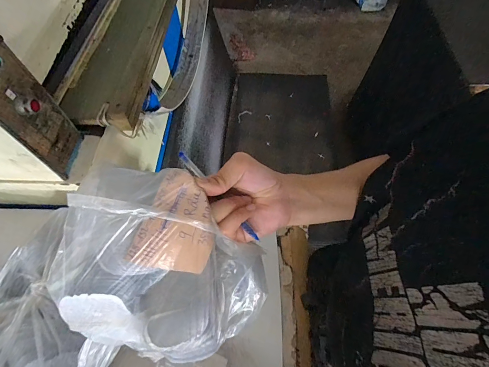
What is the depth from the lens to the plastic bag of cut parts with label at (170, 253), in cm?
29.6
